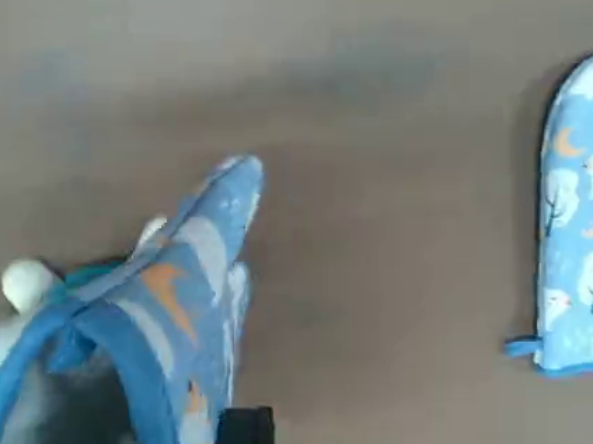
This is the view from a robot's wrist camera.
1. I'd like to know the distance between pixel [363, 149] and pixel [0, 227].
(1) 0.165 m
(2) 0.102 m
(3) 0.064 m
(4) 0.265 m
4
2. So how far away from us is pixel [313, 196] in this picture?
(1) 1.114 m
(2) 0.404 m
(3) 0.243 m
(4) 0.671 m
2
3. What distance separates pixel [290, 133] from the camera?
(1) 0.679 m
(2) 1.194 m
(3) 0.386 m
3
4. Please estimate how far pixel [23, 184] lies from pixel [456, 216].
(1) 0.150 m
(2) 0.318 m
2
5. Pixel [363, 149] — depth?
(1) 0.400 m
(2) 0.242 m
1
